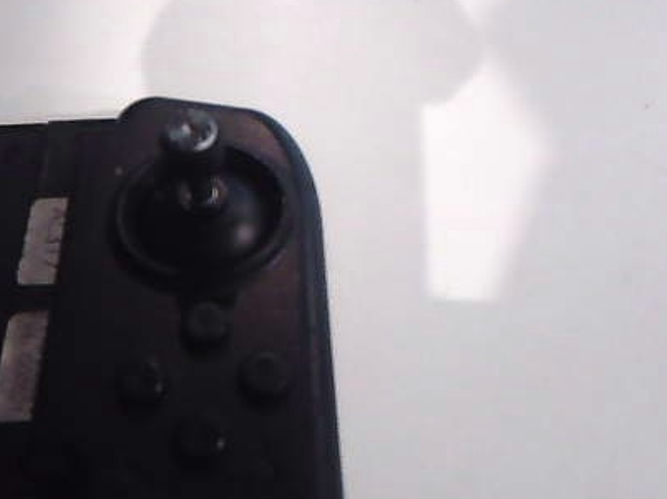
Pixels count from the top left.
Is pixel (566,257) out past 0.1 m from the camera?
yes

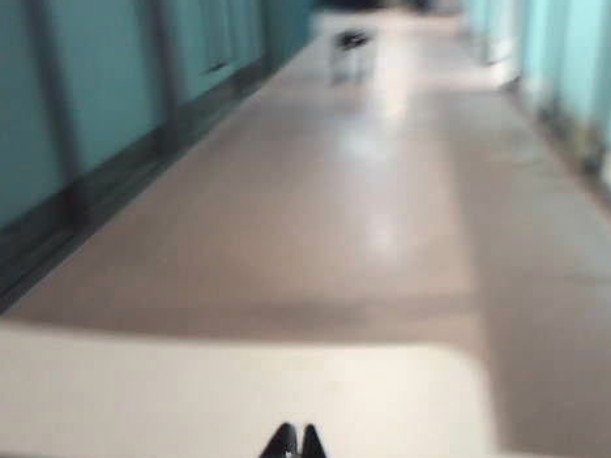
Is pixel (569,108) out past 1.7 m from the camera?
yes

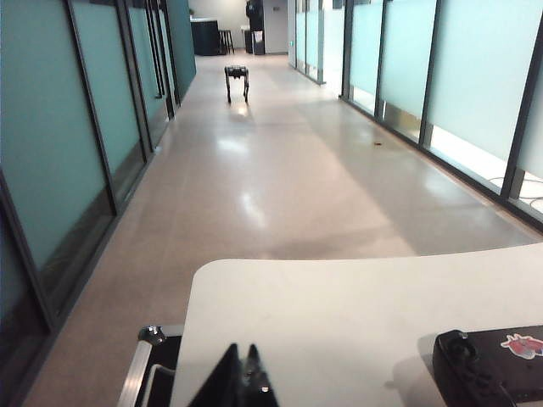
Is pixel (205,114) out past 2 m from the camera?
yes

